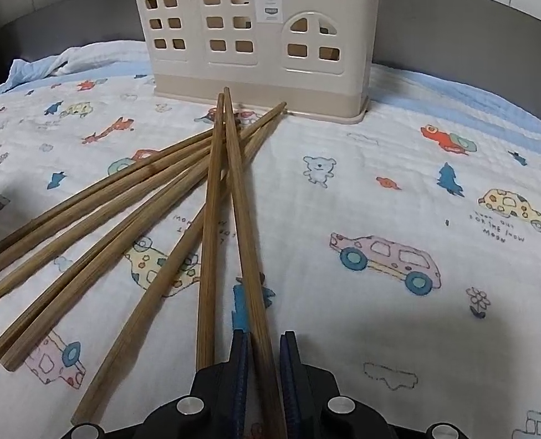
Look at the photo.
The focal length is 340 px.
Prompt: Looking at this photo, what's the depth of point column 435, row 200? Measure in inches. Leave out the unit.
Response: 7.2

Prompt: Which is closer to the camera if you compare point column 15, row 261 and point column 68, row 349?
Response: point column 68, row 349

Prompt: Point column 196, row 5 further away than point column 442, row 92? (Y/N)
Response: N

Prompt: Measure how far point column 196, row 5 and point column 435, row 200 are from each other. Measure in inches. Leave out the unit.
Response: 8.4

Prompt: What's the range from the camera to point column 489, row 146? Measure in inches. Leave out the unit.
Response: 9.2

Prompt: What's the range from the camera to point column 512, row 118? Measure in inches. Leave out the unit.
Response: 10.8

